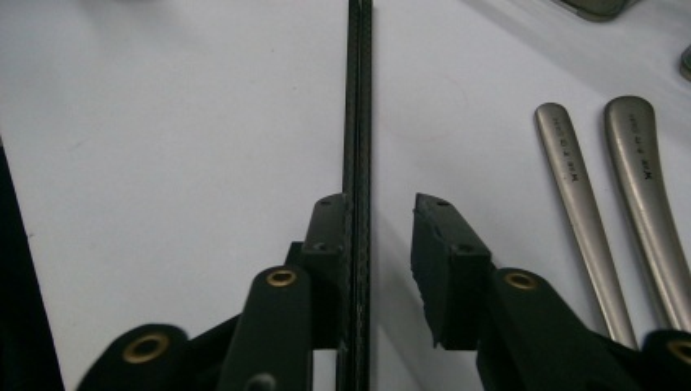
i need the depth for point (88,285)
13.7 centimetres, roughly.
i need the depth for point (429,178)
13.8 centimetres, roughly.
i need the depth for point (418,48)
17.1 centimetres, roughly.
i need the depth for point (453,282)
7.1 centimetres, roughly.
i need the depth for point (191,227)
14.2 centimetres, roughly.
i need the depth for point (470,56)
16.4 centimetres, roughly.
